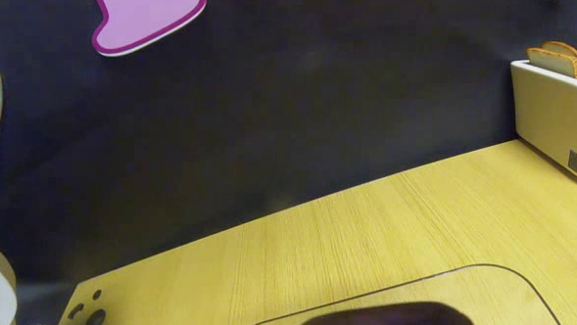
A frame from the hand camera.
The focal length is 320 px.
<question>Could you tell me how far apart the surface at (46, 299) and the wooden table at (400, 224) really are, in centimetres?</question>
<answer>70.2</answer>
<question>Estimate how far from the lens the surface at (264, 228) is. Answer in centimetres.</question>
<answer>48.0</answer>
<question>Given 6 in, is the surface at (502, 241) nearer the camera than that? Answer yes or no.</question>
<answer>No.</answer>
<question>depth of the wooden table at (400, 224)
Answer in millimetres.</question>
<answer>385</answer>
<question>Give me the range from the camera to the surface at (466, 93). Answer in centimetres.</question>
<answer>40.2</answer>
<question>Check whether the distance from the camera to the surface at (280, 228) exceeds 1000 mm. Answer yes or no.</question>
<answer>No.</answer>
